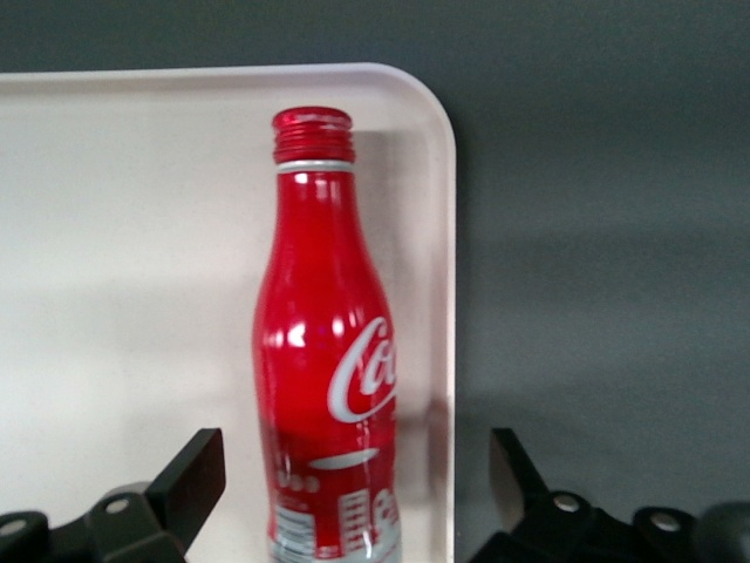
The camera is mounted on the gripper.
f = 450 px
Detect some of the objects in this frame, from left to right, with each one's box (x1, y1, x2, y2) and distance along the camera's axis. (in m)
1. white plastic tray: [0, 63, 455, 563], 0.189 m
2. red coca-cola bottle: [252, 107, 401, 563], 0.142 m

